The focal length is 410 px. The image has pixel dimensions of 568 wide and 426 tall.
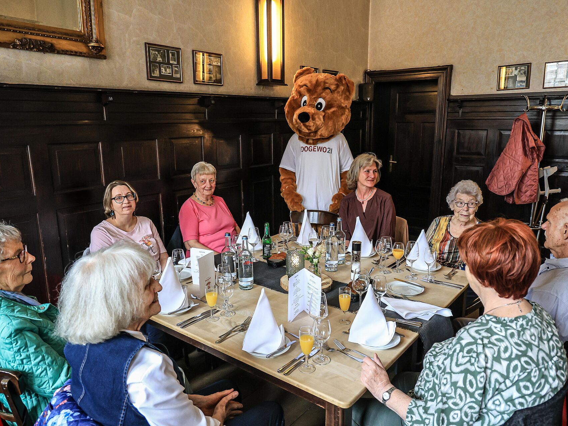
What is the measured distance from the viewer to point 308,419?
2300mm

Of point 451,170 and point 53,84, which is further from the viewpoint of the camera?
point 451,170

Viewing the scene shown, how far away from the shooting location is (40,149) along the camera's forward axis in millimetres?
2802

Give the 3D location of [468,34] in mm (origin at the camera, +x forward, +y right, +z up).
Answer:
(5080, 2259, 2195)

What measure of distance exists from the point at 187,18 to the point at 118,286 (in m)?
3.13

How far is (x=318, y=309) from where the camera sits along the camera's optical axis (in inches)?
67.0

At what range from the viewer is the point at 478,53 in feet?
16.5

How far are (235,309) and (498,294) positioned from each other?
3.84ft

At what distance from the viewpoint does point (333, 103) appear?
164 inches

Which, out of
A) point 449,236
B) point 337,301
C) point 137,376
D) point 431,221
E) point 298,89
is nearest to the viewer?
point 137,376

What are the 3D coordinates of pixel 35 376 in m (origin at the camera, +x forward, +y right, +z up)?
(1.53, -0.92, -0.61)

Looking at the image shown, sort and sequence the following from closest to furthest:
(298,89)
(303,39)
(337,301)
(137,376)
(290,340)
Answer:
(137,376) < (290,340) < (337,301) < (298,89) < (303,39)

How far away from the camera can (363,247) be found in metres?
2.74

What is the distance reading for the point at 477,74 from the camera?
508cm

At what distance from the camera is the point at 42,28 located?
274 centimetres

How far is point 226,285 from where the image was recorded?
1912mm

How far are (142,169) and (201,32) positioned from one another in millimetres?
1411

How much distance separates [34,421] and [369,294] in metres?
1.39

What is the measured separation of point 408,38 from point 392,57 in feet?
1.02

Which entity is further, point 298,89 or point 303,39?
point 303,39

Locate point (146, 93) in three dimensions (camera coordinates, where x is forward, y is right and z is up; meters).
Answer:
(3.35, -1.11, 0.97)

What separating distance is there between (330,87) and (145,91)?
5.91 ft

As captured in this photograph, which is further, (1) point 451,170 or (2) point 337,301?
(1) point 451,170
